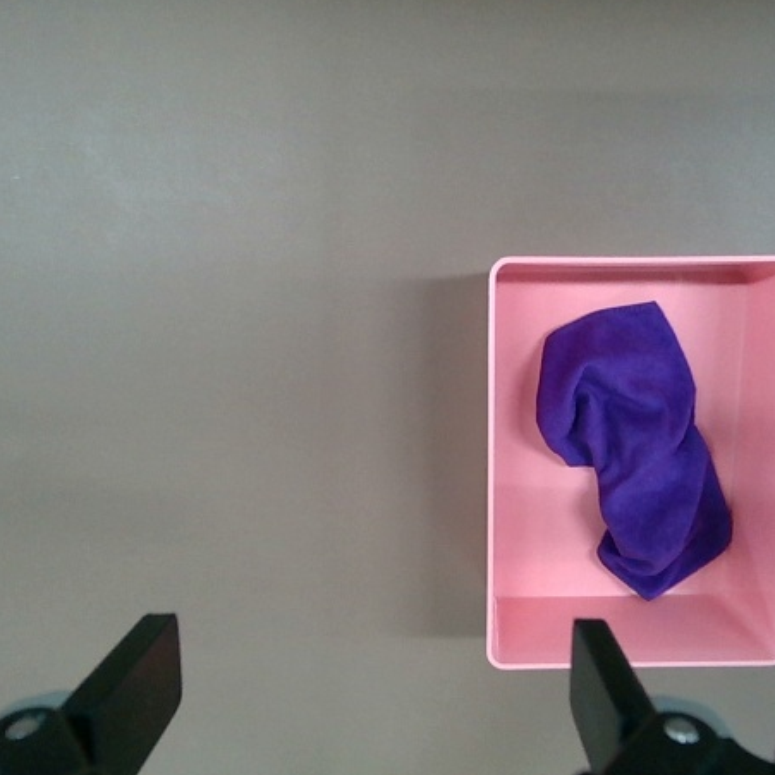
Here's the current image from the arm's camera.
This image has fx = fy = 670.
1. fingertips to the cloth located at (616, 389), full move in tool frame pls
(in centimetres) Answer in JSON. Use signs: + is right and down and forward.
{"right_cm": 17.3, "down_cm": -1.5, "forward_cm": 39.6}
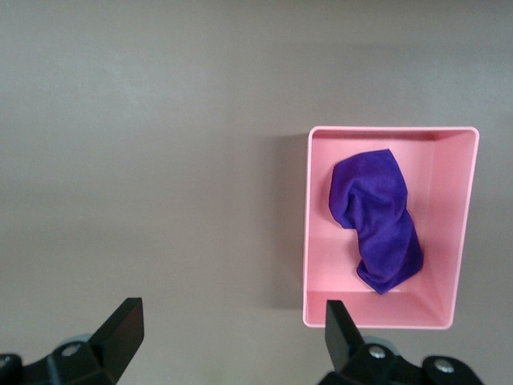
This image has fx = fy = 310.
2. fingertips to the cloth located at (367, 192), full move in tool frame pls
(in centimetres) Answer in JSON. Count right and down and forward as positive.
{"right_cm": 20.0, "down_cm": -2.0, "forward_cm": 36.8}
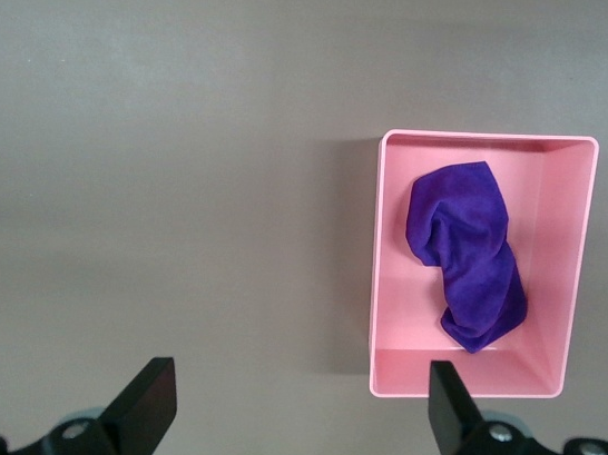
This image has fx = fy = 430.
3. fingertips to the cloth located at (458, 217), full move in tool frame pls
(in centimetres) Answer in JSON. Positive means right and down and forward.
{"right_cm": 17.2, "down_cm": -0.8, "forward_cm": 39.4}
